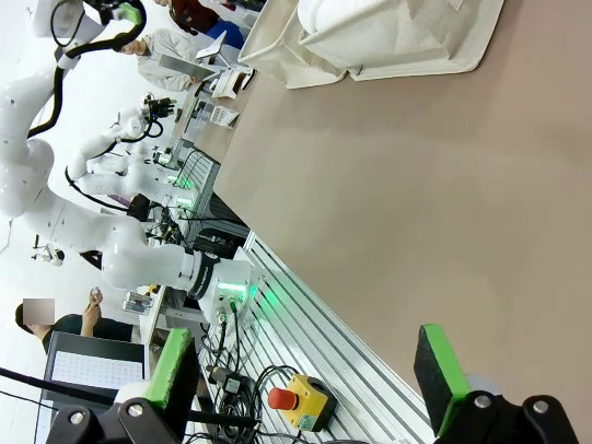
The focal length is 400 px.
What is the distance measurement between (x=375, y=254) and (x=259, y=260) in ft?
2.161

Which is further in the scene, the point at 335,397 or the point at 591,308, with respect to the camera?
the point at 335,397

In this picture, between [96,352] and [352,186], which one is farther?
[96,352]

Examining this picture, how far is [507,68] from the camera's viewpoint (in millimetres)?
349

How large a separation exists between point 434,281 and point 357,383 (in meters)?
0.320

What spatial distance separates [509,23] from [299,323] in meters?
0.660

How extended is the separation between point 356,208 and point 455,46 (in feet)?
0.780

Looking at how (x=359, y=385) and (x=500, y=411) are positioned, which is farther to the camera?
(x=359, y=385)

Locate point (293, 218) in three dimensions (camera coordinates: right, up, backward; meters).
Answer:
(-0.004, 0.006, -0.654)

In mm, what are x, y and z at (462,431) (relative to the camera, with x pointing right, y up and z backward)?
(40, -50, -80)

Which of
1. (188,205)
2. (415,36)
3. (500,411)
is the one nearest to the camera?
(500,411)

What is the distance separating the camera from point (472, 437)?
0.256 feet

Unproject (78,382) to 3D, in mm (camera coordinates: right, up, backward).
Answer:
(-682, -489, -1034)

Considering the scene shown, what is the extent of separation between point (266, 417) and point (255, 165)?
0.566 meters

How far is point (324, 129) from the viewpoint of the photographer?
65.9 centimetres

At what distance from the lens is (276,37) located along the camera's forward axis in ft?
2.730

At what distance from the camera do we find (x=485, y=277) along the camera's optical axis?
31.0cm

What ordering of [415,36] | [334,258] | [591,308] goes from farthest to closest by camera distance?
[334,258]
[415,36]
[591,308]

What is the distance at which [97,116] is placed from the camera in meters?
4.762

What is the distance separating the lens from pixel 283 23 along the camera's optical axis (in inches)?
32.34

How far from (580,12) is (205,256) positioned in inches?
38.11

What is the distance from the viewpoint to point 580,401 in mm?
201

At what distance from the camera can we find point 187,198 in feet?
7.086
